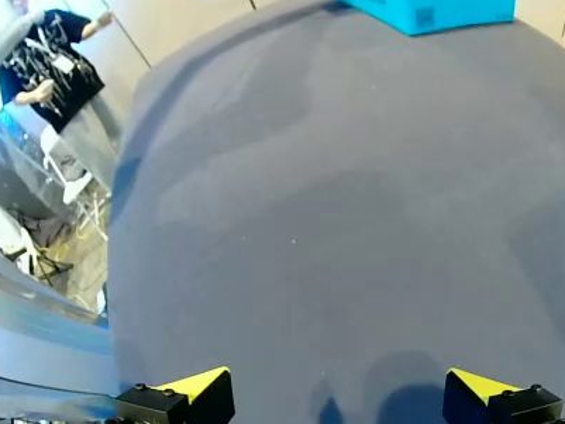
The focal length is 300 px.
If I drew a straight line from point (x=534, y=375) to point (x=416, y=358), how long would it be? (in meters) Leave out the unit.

0.116

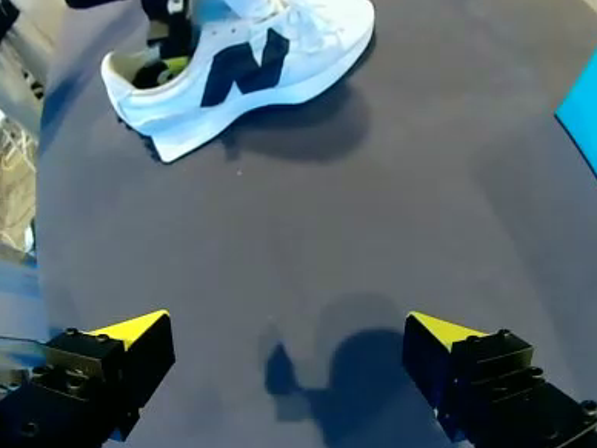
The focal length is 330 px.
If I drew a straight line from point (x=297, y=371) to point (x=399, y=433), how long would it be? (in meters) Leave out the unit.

0.102

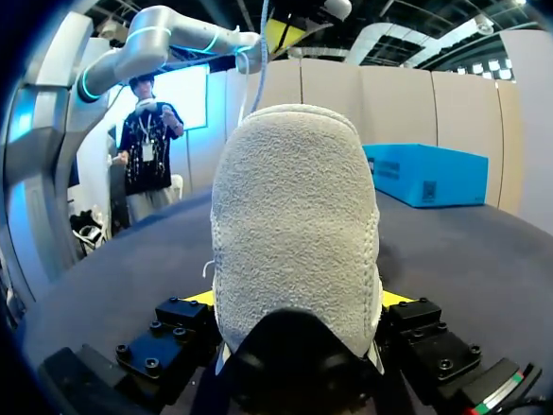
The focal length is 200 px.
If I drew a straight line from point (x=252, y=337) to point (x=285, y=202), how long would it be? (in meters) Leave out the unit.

0.049

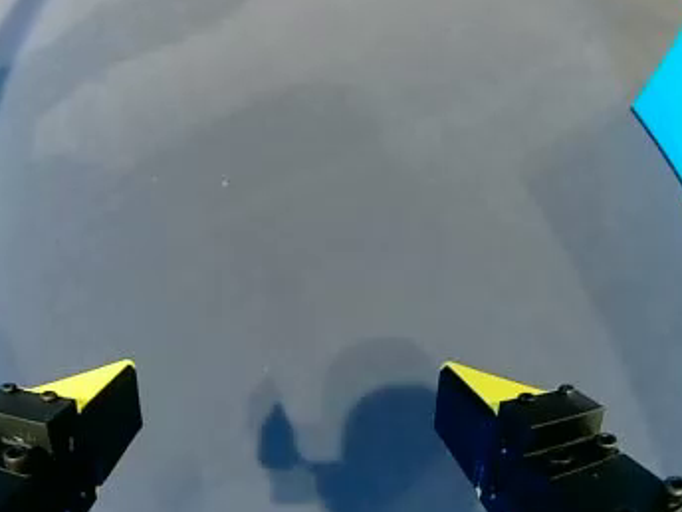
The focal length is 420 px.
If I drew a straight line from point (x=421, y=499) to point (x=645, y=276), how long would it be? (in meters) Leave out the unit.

0.220

